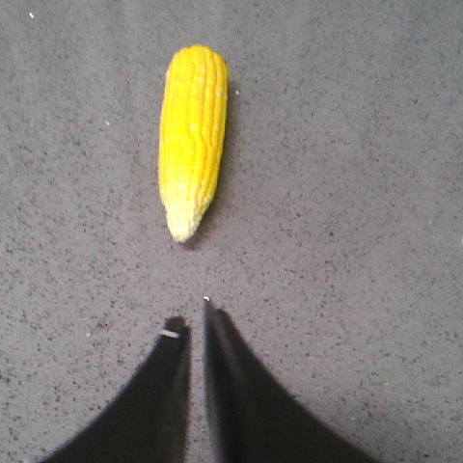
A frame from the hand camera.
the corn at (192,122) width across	5 centimetres
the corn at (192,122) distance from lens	34 centimetres
